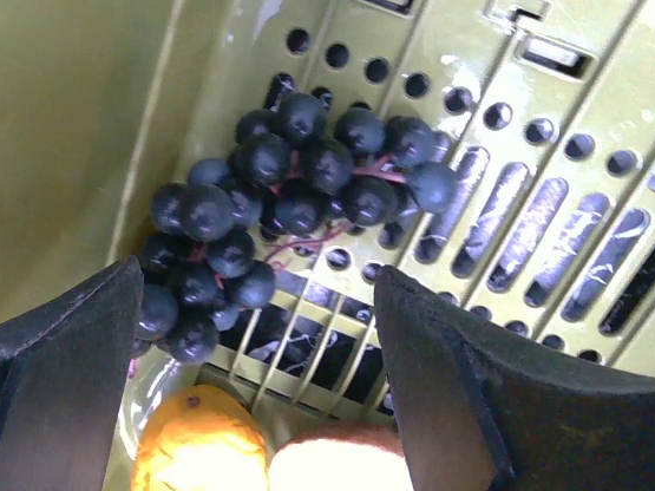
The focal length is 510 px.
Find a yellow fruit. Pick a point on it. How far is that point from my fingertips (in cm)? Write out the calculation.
Where the fingertips would meet: at (255, 277), depth ~ 14.9 cm
Yellow fruit: at (200, 455), depth ~ 19.6 cm
Forward = object depth - fingertip depth = 19.6 - 14.9 = 4.7 cm
Right of the fingertips ~ -2.2 cm
Down from the fingertips ~ 7.5 cm
Straight-line distance = sqrt(forward**2 + right**2 + down**2) = sqrt(4.7**2 + (-2.2)**2 + 7.5**2) = 9.1 cm
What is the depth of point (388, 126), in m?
0.188
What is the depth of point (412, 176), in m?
0.182
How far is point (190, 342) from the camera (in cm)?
17.6
